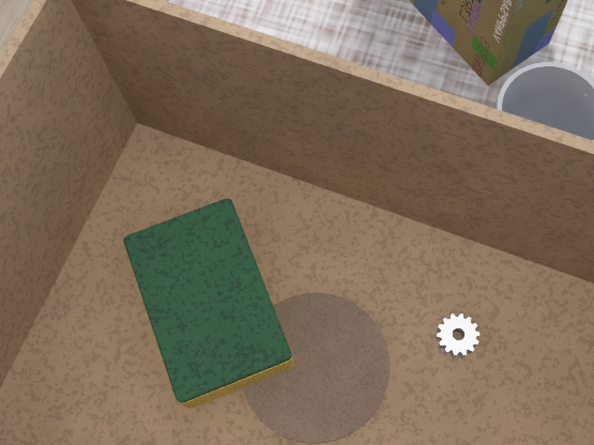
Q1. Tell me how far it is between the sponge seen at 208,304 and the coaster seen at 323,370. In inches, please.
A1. 3.4

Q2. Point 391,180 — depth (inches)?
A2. 19.8

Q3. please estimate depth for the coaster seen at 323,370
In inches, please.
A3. 20.3

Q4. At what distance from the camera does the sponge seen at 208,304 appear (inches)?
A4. 19.6

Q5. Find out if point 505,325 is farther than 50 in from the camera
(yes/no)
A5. No

